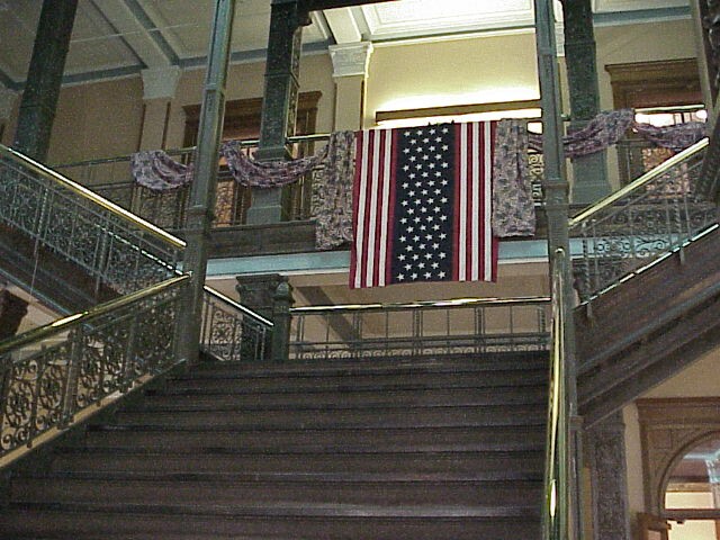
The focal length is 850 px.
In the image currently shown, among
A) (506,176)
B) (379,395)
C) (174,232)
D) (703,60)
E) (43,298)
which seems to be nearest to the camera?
(703,60)

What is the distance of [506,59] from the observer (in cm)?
1266

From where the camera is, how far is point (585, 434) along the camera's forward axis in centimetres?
777

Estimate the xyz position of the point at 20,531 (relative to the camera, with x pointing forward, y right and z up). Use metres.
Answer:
(4.16, -1.65, -1.27)

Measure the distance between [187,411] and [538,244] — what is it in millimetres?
4430

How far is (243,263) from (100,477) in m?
5.12

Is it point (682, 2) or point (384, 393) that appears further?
point (682, 2)

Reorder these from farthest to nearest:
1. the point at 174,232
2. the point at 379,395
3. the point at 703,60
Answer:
the point at 174,232 > the point at 379,395 > the point at 703,60

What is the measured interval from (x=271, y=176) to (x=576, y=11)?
13.0ft

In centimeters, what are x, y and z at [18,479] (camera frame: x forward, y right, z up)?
(464, -185, -114)

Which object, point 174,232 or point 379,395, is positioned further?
point 174,232

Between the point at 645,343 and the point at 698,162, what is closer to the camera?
the point at 645,343

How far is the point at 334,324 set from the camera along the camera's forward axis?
1278 centimetres

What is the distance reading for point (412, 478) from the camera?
169 inches

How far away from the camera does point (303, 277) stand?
9586 mm

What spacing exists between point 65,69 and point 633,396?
11534 mm

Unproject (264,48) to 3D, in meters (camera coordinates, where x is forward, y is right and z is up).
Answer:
(13.48, -1.50, 3.49)

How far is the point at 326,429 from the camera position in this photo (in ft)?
16.5

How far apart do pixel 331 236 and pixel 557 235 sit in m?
3.45

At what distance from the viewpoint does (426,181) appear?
862 centimetres

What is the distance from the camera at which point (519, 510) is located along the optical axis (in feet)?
12.7

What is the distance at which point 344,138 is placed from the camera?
9.29 meters

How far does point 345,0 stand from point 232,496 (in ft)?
25.4
